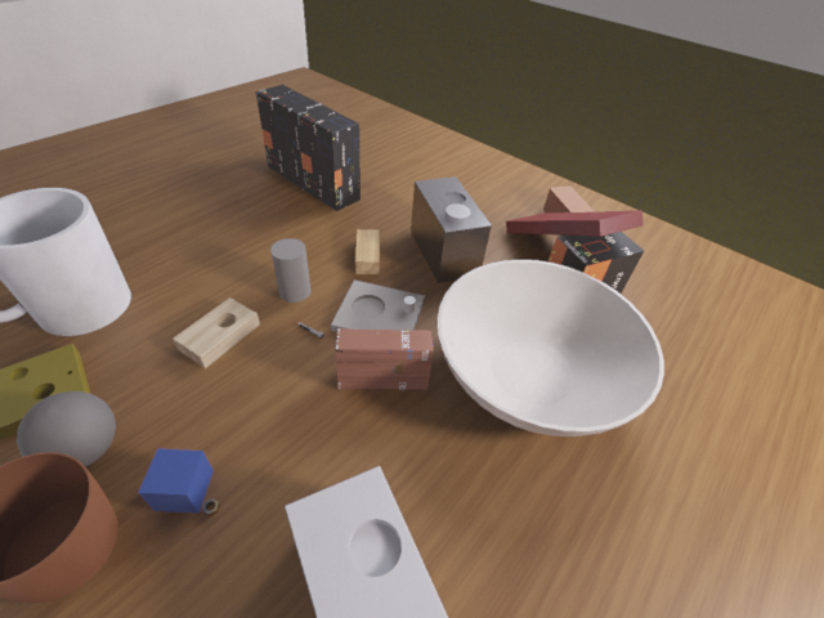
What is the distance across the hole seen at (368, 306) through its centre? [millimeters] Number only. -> 34
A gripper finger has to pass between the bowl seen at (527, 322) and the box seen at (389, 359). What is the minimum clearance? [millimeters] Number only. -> 6
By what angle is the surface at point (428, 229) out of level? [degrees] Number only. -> 90
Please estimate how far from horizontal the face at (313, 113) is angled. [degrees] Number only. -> 1
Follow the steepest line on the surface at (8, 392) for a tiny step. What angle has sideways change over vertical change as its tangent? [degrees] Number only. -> 90
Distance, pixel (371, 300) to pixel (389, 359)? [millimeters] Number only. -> 117
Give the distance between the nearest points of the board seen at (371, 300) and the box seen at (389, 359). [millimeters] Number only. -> 25
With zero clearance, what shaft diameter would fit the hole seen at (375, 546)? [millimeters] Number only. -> 31
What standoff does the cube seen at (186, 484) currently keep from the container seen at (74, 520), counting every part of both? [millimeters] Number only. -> 19
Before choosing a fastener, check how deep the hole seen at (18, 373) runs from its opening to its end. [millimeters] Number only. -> 4
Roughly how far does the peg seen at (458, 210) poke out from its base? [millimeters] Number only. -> 7
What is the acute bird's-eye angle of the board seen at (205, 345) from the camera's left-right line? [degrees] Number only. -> 57
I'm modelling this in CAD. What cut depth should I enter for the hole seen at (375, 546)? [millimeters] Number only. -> 6
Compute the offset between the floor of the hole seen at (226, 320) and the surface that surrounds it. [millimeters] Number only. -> 11
